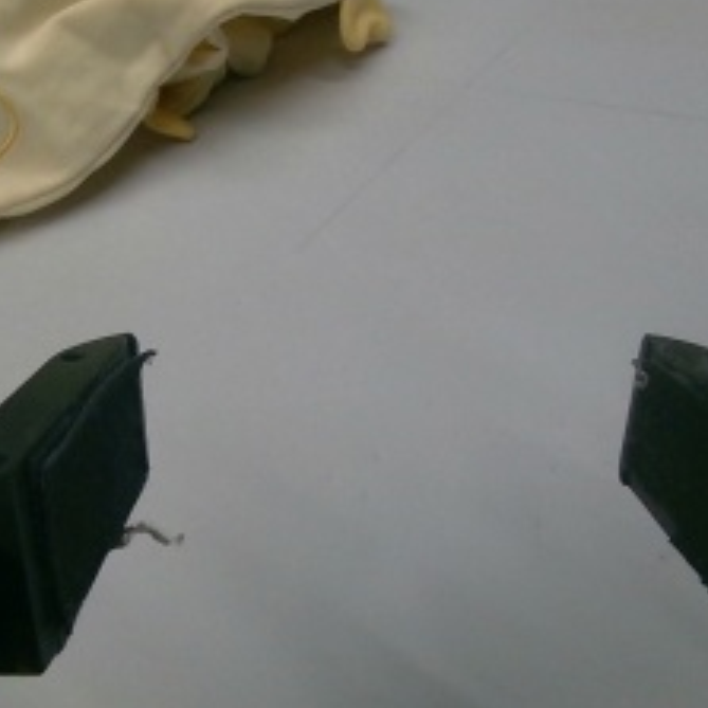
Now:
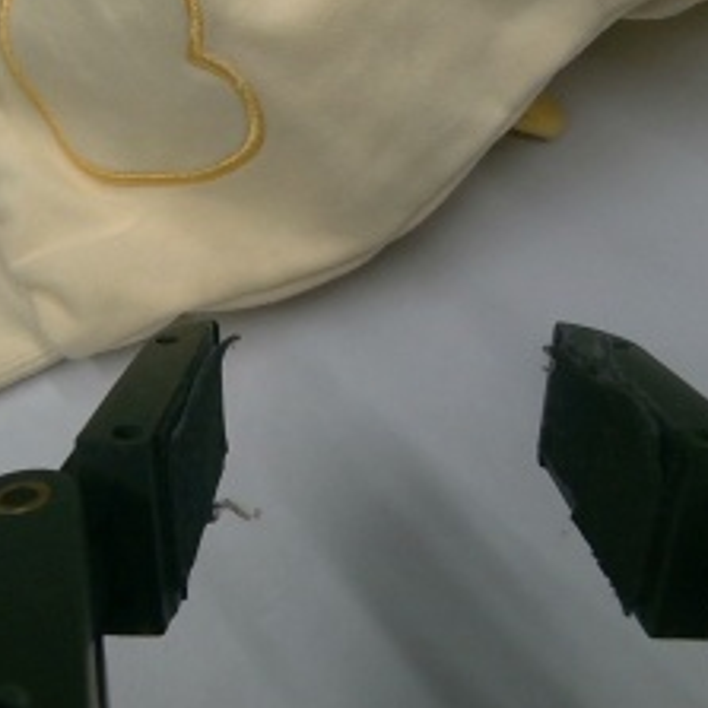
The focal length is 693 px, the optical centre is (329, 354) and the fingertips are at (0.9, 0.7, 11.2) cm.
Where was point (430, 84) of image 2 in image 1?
[93, 93]
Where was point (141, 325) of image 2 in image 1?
out of view
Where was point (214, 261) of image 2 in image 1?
[0, 190]
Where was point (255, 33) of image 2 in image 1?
[4, 72]
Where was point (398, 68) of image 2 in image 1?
[76, 85]
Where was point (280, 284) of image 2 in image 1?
[36, 196]
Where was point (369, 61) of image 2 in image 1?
[60, 83]
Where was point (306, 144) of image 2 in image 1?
[35, 121]
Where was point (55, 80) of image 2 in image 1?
out of view
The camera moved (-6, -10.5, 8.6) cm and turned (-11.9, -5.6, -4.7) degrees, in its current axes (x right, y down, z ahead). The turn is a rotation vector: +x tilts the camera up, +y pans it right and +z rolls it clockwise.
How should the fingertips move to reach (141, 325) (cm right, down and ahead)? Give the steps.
Match in image 1: out of view, so can't triangulate
Depth: about 17.4 cm
Right of the camera = (x - centre x) * depth / focal length = (141 - 329) * 17.4 / 693 = -4.7 cm
Down from the camera = (y - centre y) * depth / focal length = (325 - 354) * 17.4 / 693 = -0.7 cm
From the fingertips = (right, down, depth) - fingertips = (-4.7, -0.7, 17.4) - (0.9, 0.7, 11.2) = (-5.6, -1.4, 6.2) cm
Between the fingers? no
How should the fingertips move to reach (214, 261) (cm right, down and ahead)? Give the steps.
Match in image 1: (0, 190)
Lens distortion: small
With the camera's turn undone = (0, 190) rotated by (11.9, 5.6, 4.7) degrees = (79, 13)
Shift in y = 13 - 261 = -248 px
Pixels from centre = 13 - 354 = -341 px
Depth = (focal length * move down - pixels from centre * move ahead) / shift = (693 * (-10.5) - (-341) * 8.6) / (-248) = (-7276.5 - (-2932.6)) / (-248) = -4343.9 / (-248) = 17.5 cm
Right of the camera = (x - centre x) * depth / focal length = (214 - 329) * 17.5 / 693 = -2.9 cm
Down from the camera = (y - centre y) * depth / focal length = (261 - 354) * 17.5 / 693 = -2.3 cm
From the fingertips = (right, down, depth) - fingertips = (-2.9, -2.3, 17.5) - (0.9, 0.7, 11.2) = (-3.8, -3.0, 6.3) cm
Between the fingers? no
